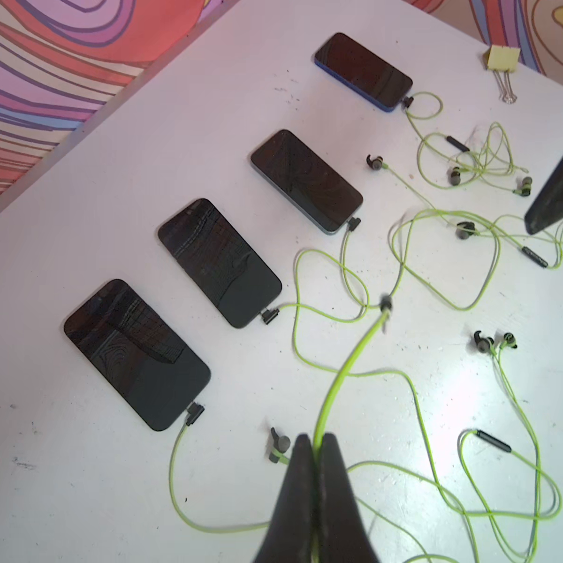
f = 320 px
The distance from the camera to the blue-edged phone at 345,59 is 483 millimeters.
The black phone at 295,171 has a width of 69 millimeters.
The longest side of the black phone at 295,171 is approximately 146 millimeters.
